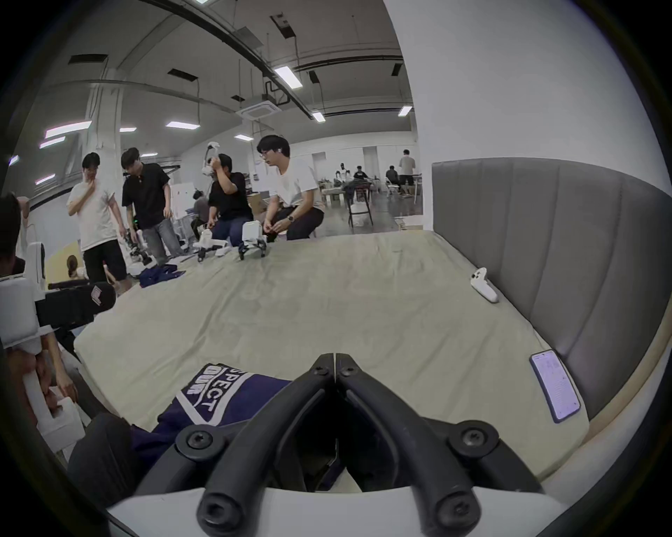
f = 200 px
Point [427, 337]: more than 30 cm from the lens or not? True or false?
True

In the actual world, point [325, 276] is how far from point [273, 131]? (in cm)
919.7 cm

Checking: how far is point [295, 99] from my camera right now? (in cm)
460.0 cm

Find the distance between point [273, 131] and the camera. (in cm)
708.0 cm

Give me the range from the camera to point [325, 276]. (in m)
0.689 m

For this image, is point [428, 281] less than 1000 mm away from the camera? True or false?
True

